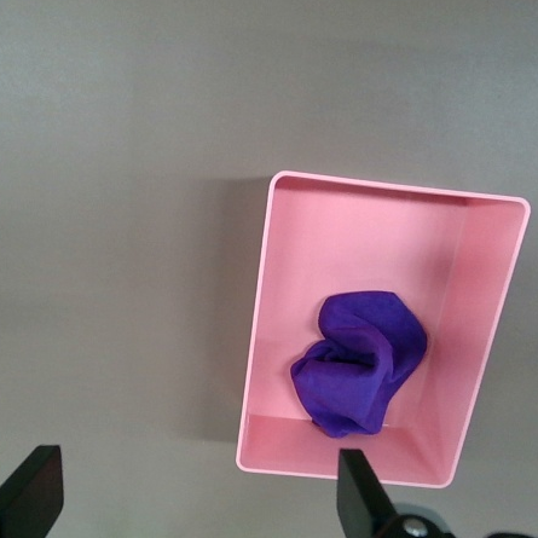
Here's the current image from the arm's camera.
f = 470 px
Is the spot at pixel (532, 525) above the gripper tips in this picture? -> no
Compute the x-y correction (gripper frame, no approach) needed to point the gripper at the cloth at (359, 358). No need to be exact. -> 158 millimetres to the right and 66 millimetres down
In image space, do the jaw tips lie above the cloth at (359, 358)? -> no
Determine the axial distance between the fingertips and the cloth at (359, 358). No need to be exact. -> 376 millimetres
